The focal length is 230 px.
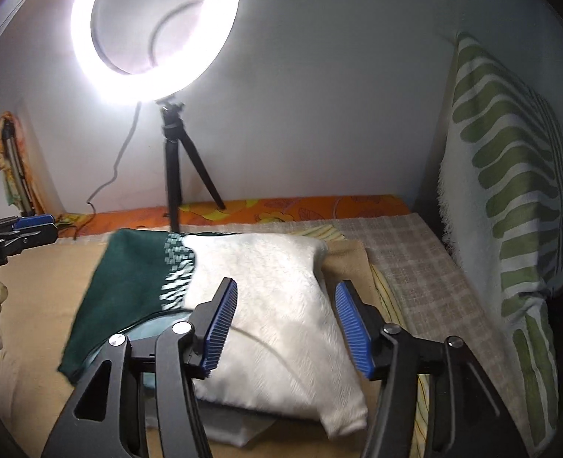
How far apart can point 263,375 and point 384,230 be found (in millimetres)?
299

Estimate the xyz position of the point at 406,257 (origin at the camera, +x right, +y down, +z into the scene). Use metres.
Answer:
(0.186, 0.042, 0.304)

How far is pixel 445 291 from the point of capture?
250mm

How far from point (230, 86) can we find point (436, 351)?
36.9cm

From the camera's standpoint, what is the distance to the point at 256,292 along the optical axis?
0.612ft

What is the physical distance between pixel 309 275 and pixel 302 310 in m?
0.035

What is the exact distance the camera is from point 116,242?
0.224m

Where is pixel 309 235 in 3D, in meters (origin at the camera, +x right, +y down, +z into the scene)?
(0.042, 0.010, 0.336)

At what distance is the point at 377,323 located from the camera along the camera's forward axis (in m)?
0.075

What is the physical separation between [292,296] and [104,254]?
0.221 meters

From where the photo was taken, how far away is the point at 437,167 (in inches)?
16.25

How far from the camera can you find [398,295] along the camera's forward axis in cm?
25.3

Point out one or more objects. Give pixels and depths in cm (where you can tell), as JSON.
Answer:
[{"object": "checked sheet", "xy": [406, 259], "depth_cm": 30.0}, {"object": "green-striped pillow", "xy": [507, 199]}]

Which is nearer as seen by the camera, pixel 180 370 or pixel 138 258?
pixel 180 370

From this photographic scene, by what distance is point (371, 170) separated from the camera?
413mm

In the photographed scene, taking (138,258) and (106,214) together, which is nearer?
(138,258)

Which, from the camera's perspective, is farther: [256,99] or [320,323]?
[256,99]

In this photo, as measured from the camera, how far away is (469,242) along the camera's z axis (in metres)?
0.293
